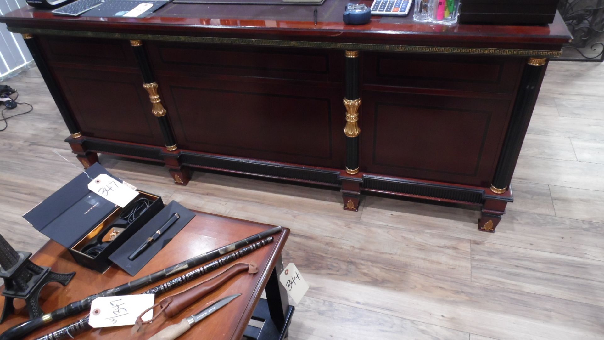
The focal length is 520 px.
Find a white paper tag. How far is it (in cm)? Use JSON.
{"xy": [120, 309], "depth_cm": 84.0}
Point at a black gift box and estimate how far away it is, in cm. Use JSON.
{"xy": [87, 218], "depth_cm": 96.1}
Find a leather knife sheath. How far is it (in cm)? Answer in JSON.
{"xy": [202, 290], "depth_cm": 86.3}
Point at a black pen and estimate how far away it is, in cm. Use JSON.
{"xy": [154, 236], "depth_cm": 96.6}
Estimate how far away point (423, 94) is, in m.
1.214
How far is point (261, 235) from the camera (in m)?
0.941
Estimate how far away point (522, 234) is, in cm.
137.2
